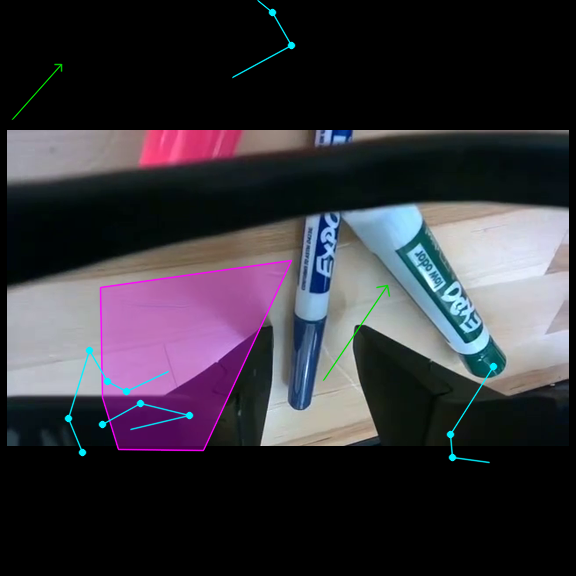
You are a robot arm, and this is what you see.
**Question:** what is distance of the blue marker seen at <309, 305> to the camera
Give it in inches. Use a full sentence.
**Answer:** In this image, the depth of the blue marker seen at <309, 305> is roughly 3.6in.

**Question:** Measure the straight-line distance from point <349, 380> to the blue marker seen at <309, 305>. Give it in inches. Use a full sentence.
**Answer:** Taking depth into account, point <349, 380> and the blue marker seen at <309, 305> are 2.1in apart.

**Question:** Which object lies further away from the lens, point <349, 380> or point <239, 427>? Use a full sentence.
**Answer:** Between point <349, 380> and point <239, 427>, the more distant from the lens is point <349, 380>.

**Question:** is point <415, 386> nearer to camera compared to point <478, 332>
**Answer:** Yes

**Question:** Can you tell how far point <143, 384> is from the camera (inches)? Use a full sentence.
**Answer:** The depth of point <143, 384> is 3.8in.

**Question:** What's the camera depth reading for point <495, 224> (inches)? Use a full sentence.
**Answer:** The image puts point <495, 224> at a depth of 4.0in.

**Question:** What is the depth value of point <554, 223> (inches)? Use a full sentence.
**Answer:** By my estimate, point <554, 223> is 4.3in from the camera.

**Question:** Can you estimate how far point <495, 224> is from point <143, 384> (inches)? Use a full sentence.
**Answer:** The actual distance between point <143, 384> and point <495, 224> is close to 5.4in.

